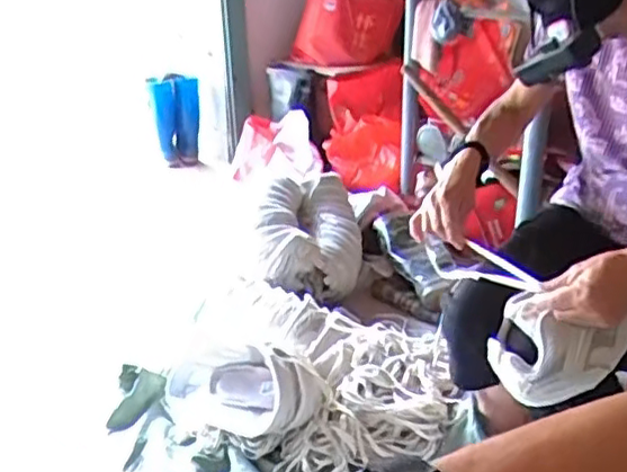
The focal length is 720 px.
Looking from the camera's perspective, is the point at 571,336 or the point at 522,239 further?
the point at 522,239

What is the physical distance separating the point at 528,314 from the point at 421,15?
2.812 feet

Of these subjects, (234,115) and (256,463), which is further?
(234,115)

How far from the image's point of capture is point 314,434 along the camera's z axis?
1102 millimetres

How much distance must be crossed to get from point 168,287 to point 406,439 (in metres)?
0.601

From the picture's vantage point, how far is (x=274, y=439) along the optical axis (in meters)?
1.110

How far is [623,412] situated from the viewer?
31.0cm

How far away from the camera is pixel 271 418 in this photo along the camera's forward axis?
1.100 m

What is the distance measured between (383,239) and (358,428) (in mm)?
480

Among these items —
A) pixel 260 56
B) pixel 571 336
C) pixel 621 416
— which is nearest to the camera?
pixel 621 416

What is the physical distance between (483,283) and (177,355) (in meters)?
0.677

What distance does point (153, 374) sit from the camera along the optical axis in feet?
4.209

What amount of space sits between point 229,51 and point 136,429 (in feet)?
4.109

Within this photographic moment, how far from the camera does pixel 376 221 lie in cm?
147.1

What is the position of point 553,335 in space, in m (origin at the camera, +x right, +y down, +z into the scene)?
(0.248, 0.103, 0.744)

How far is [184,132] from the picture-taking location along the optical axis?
7.414 ft

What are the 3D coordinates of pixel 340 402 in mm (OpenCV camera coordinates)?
(41, 255, 1098)

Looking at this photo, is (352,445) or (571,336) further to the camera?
(352,445)

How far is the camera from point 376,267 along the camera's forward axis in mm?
1451

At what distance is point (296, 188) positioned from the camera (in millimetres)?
1477

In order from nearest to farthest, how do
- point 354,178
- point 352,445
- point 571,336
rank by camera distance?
point 571,336, point 352,445, point 354,178

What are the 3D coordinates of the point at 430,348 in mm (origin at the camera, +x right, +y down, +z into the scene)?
(179, 172, 1099)

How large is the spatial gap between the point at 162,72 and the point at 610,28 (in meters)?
1.855
